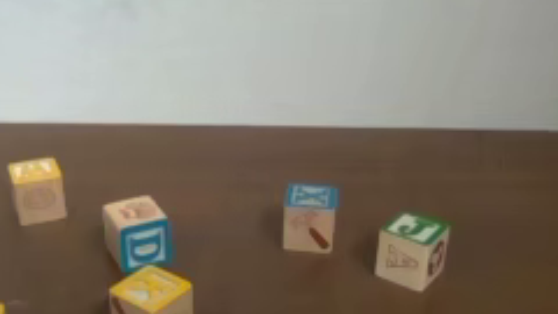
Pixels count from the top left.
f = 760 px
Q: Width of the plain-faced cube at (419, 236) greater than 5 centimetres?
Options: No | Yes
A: No
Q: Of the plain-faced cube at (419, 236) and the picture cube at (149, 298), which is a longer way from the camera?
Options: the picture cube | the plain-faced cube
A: the plain-faced cube
